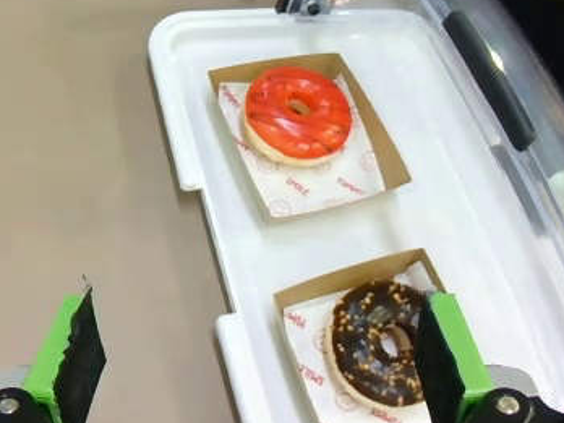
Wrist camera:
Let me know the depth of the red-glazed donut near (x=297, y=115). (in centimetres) about 47.0 centimetres
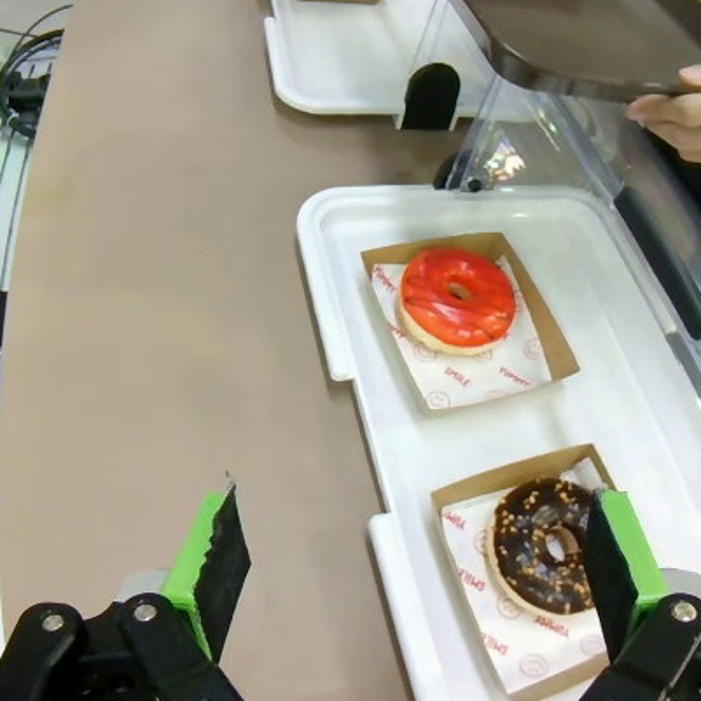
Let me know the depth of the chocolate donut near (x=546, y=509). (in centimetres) about 39.1 centimetres
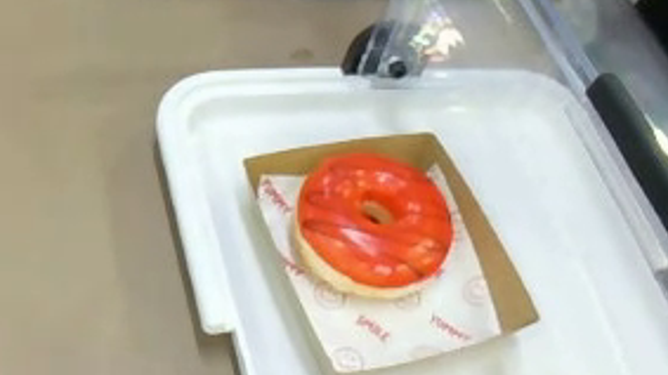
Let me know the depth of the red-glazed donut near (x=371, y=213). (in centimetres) about 47.8 centimetres
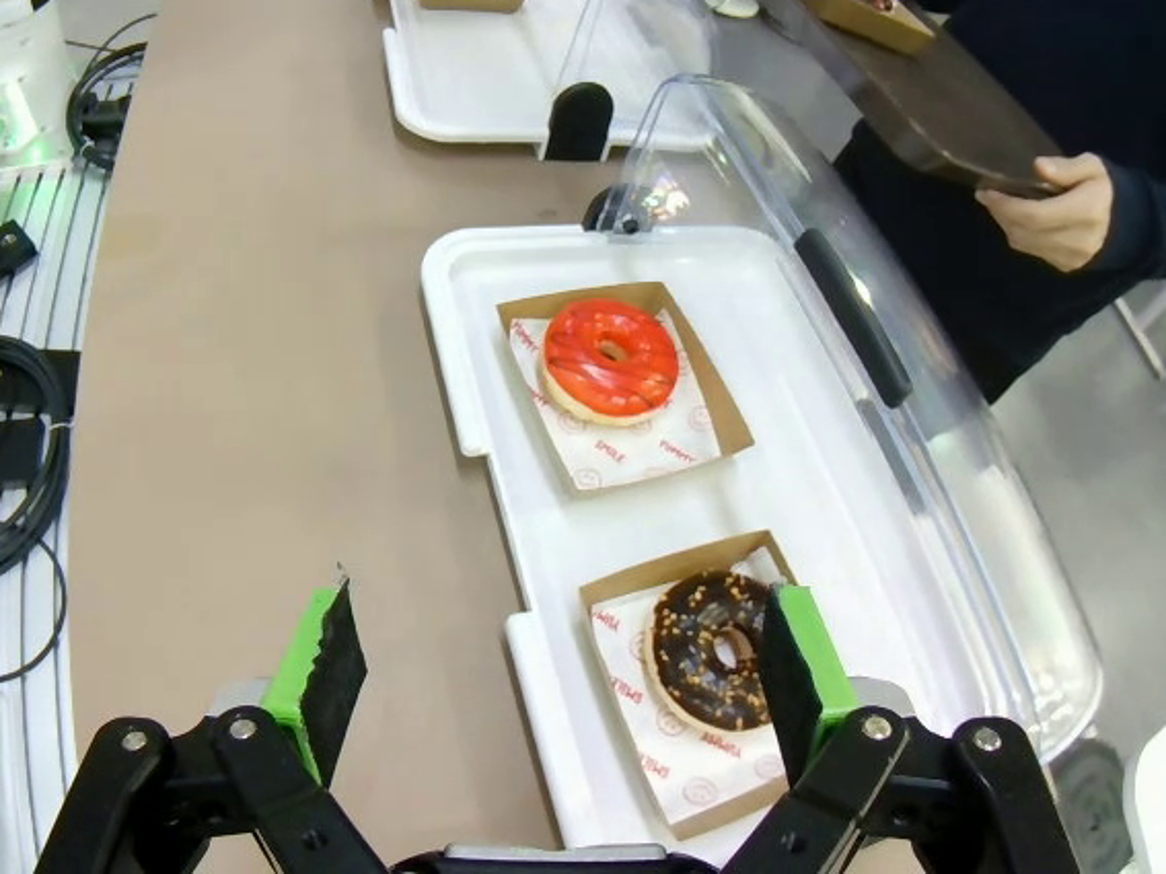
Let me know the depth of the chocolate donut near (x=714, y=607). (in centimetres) about 39.1 centimetres
